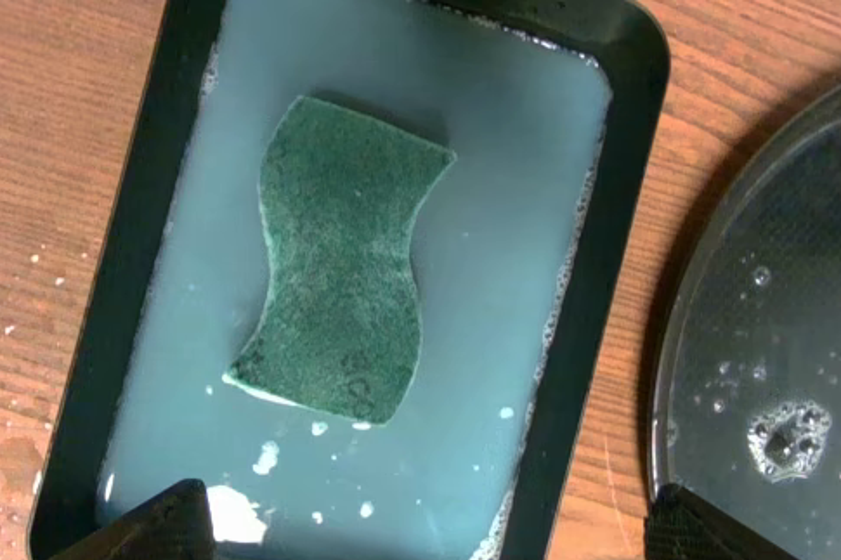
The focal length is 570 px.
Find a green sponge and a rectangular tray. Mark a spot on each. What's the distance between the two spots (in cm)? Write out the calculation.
Green sponge: at (344, 259), depth ≈ 22.8 cm
Rectangular tray: at (611, 278), depth ≈ 22.9 cm
Gap across the image ≈ 10.9 cm
Depth gap = 22.9 - 22.8 = 0.1 cm
Straight-line distance = √(gap across the image² + depth gap²) = √(10.9² + 0.1²) = 10.9 cm
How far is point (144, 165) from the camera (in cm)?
20.3
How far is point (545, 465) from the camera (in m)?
0.241
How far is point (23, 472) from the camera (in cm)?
23.0
